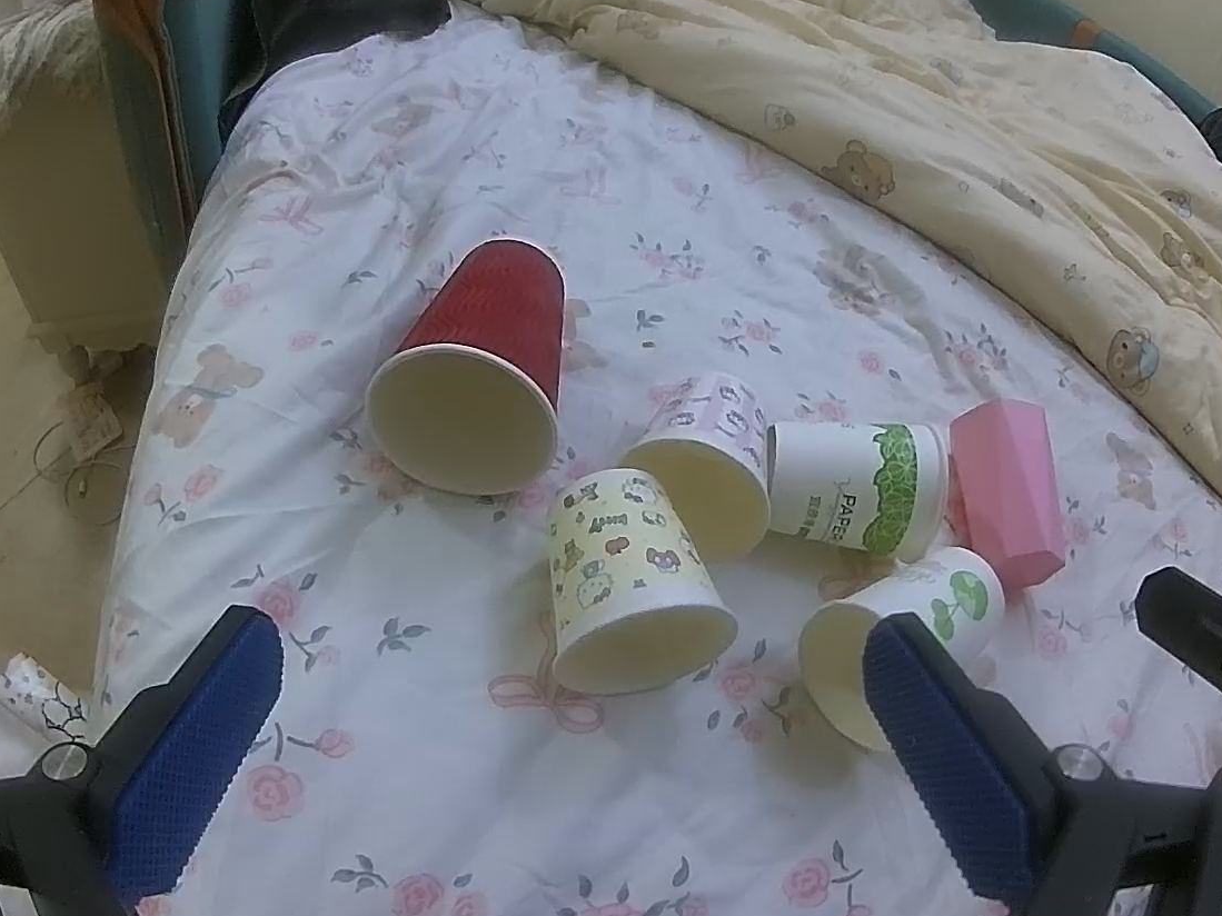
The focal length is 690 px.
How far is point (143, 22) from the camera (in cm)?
34.9
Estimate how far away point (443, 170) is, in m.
0.482
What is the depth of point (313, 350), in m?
0.336
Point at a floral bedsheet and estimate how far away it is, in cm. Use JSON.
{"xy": [681, 902], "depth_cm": 20.2}
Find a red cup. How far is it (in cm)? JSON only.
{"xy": [458, 405], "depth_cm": 28.5}
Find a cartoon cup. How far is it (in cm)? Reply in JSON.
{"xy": [644, 616], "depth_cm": 22.1}
